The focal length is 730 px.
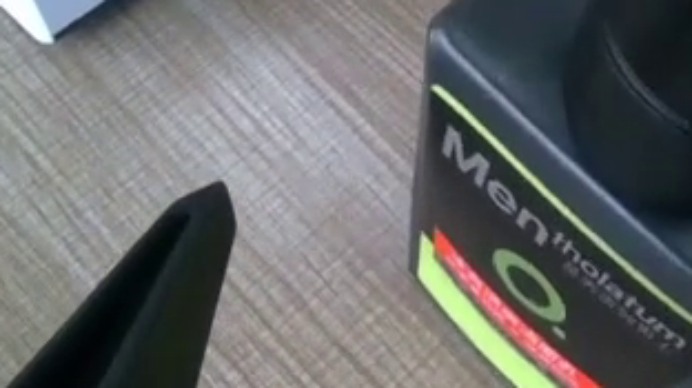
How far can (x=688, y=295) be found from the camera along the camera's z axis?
88 millimetres

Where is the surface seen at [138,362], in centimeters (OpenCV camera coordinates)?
(-2.3, 1.9, 8.6)

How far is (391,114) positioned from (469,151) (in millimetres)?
96

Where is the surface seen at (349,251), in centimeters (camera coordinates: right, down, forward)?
(0.2, 1.5, 18.7)

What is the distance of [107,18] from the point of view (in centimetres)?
21.5

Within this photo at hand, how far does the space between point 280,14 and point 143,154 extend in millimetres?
56

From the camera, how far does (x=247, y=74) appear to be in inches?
8.19

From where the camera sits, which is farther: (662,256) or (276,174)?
(276,174)

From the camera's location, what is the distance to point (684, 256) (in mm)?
85

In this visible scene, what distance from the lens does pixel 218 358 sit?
0.583ft

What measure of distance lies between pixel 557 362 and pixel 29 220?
13.4 cm

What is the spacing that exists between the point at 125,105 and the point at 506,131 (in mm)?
135

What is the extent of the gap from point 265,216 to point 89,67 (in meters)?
0.064

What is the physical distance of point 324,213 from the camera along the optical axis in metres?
0.191

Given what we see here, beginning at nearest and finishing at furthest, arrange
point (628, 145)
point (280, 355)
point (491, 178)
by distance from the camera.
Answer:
point (628, 145) → point (491, 178) → point (280, 355)

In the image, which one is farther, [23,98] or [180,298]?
[23,98]

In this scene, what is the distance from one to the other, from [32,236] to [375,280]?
8.5cm

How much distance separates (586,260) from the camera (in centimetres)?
10.1

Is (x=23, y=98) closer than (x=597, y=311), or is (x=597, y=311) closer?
(x=597, y=311)

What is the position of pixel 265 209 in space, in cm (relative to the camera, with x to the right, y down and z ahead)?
(-2.0, 0.4, 19.2)

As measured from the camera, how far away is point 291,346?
0.178 metres

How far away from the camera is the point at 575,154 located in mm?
90

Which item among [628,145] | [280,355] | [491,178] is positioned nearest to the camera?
[628,145]
